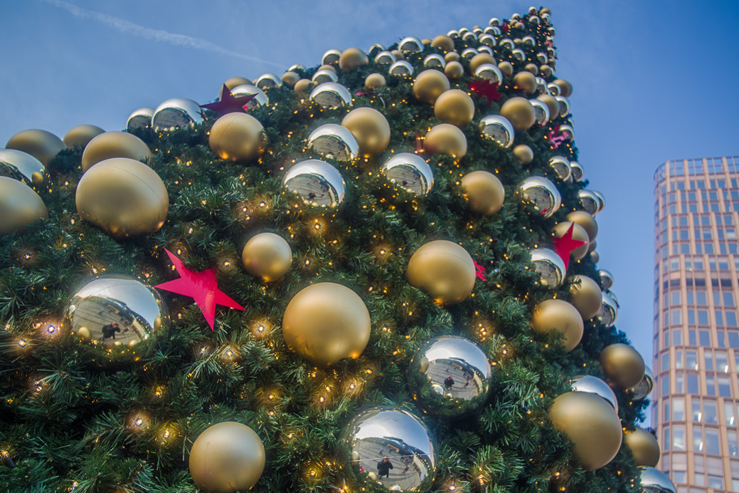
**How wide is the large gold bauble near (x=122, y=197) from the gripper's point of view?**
About 0.22 meters.

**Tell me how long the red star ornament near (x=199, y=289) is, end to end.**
Probably 0.24 meters.

